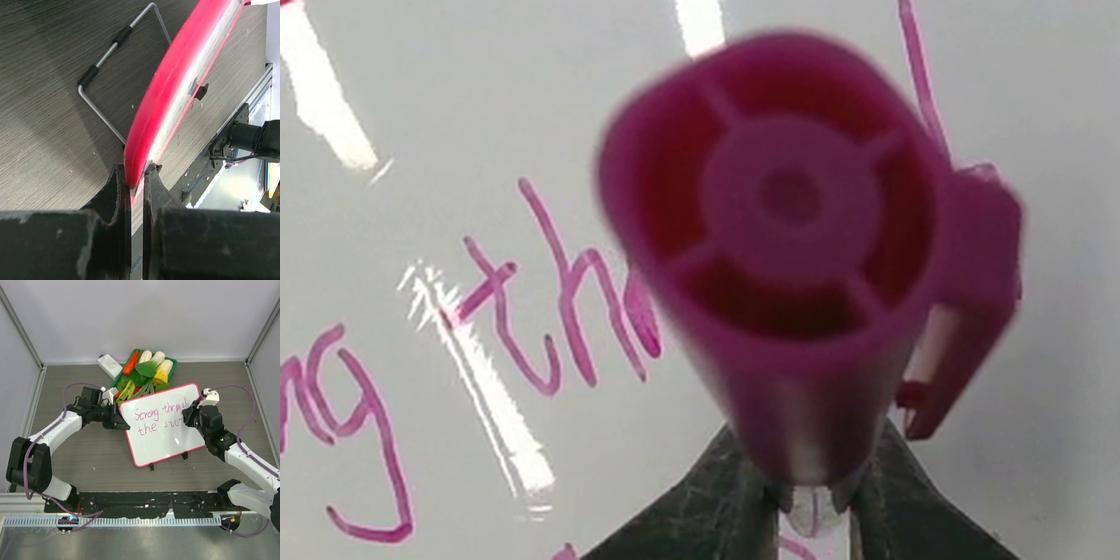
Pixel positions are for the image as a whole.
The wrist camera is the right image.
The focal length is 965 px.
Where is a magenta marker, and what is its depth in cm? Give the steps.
Pixel: (791, 246)
Edges: (675, 329), (950, 161)
Size in the image = sqrt((950 - 675)^2 + (329 - 161)^2) = 322 px
Real size ≈ 2.1 cm
Depth = focal length * real size / size in the image = 965 * 2.1 / 322 = 6.3 cm
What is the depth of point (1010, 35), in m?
0.17
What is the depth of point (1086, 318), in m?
0.18
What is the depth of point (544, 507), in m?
0.21
